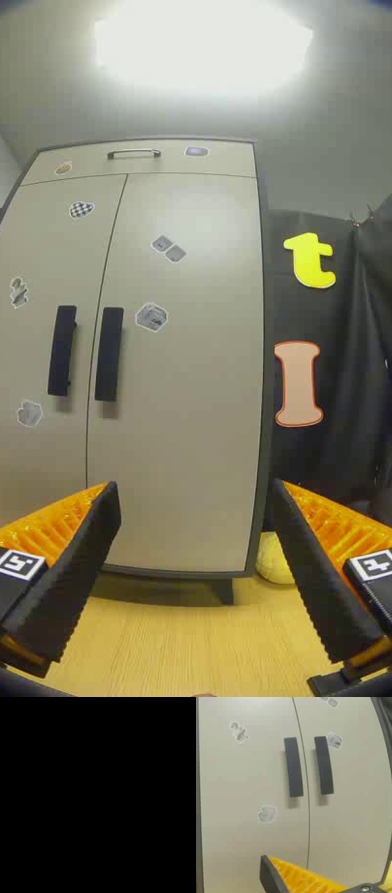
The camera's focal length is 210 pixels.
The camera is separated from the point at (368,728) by 52cm.
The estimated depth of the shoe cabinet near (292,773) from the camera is 46cm.
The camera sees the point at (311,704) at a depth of 51cm.
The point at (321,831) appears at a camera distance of 50cm.
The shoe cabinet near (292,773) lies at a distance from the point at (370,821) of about 26cm.
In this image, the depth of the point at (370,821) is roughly 51cm.
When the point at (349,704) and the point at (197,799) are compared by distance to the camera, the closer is the point at (197,799).
